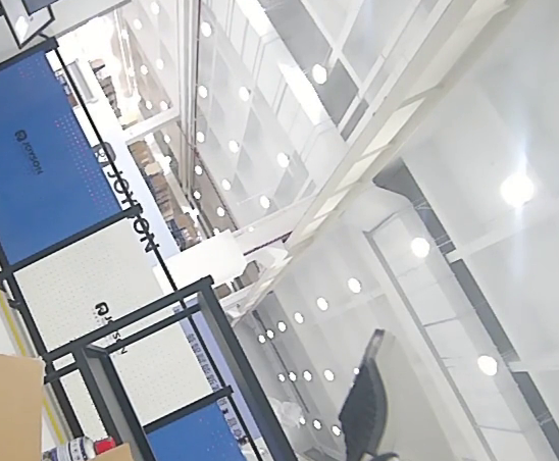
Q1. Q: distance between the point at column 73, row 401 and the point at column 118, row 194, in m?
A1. 1.485 m.

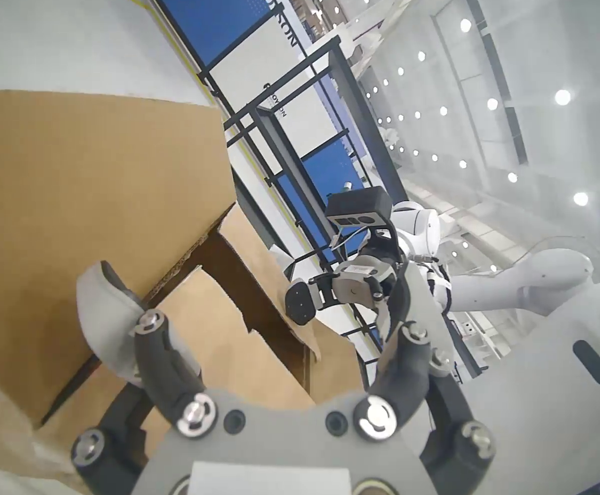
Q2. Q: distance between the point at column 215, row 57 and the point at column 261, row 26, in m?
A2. 0.596 m.

